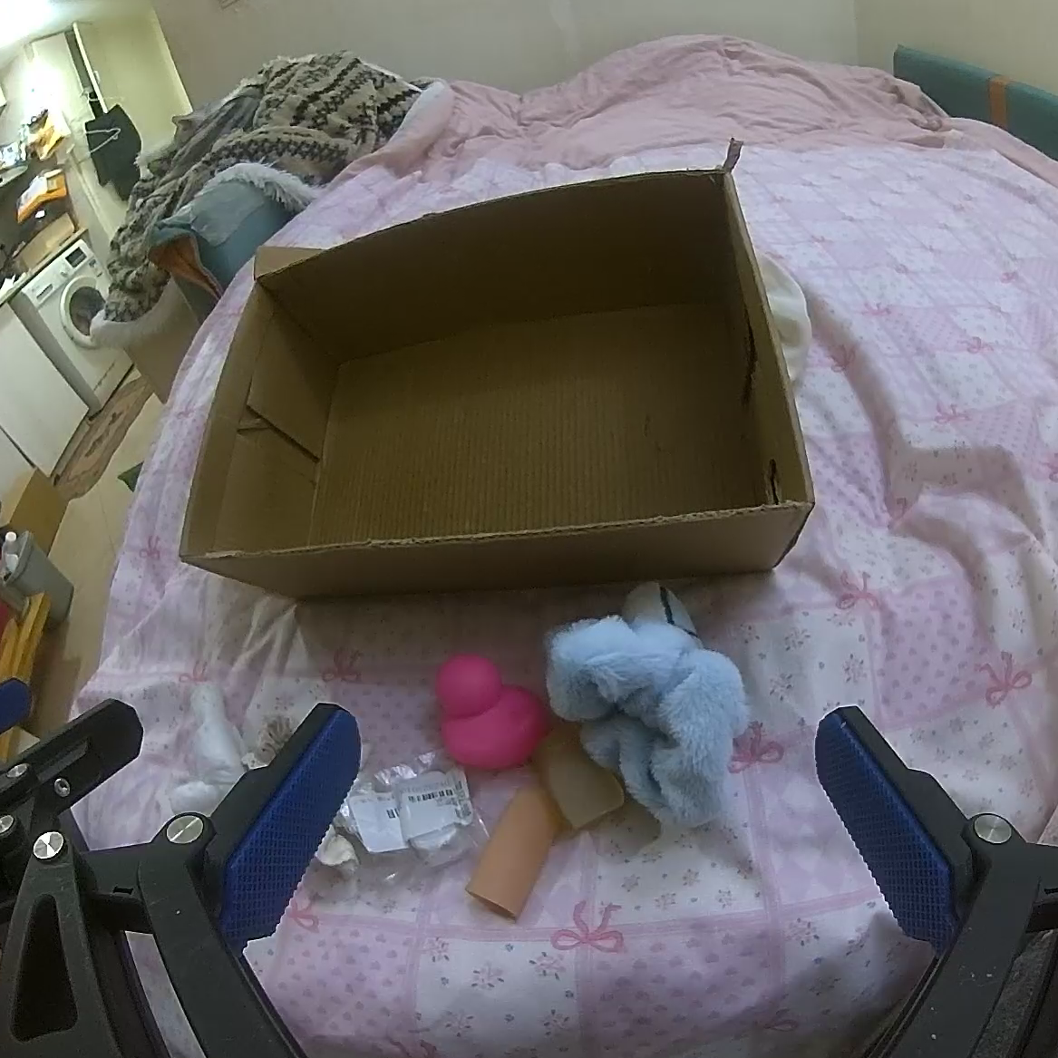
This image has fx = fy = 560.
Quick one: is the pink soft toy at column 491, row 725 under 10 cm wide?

yes

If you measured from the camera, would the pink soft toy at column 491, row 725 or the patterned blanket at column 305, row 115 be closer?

That's the pink soft toy.

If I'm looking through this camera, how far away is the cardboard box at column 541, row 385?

Estimated at 32.3 cm.

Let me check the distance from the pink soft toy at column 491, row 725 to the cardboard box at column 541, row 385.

Close to 20.2 cm.

